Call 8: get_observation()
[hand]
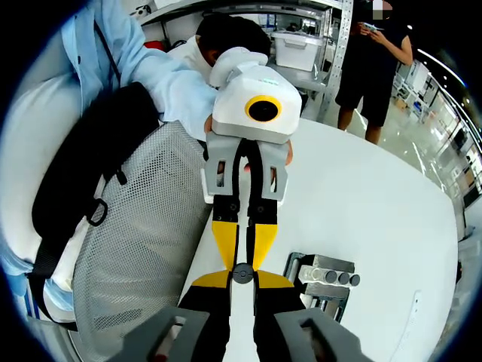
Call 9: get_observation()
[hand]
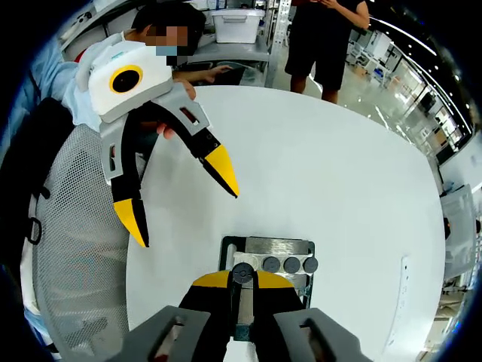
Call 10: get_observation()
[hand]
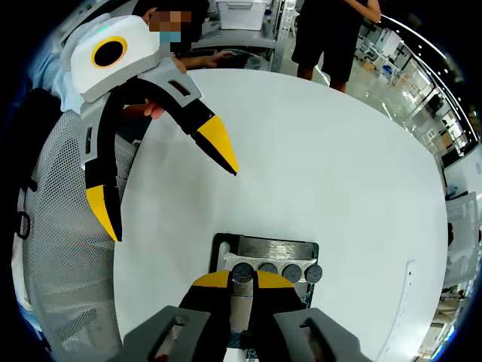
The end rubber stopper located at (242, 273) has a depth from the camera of 11.3 centimeters.
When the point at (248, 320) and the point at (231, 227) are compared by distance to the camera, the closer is the point at (248, 320).
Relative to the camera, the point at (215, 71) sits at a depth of 30.2 centimeters.
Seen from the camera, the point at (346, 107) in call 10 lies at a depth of 29.3 centimeters.
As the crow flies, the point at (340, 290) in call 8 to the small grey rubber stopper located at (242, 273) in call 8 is 18.3 centimeters.
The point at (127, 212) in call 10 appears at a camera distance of 19.0 centimeters.
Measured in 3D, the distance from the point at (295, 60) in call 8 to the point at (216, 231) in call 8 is 107.7 centimeters.
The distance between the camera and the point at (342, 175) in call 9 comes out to 27.2 centimeters.
